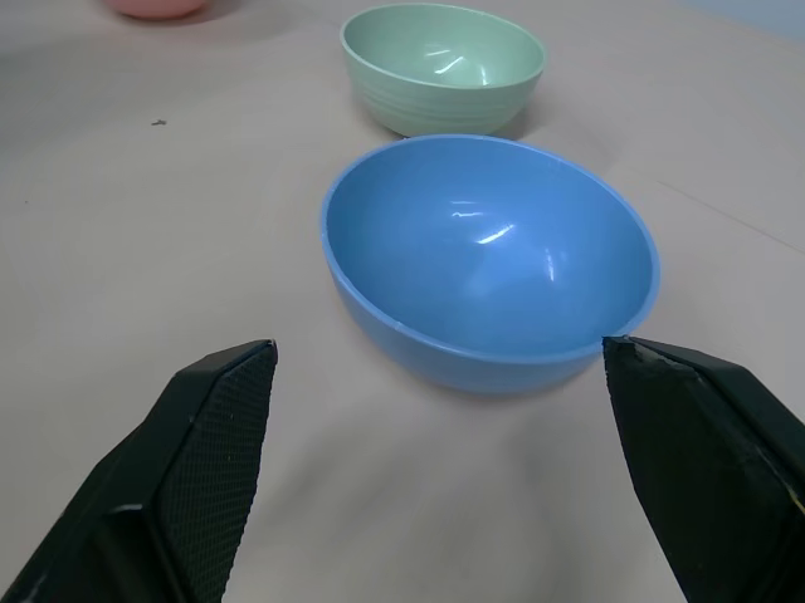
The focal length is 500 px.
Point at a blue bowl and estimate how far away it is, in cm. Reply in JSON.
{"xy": [484, 258], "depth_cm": 23.9}
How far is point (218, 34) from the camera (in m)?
0.400
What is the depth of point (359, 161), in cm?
20.5
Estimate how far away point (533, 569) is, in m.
0.152
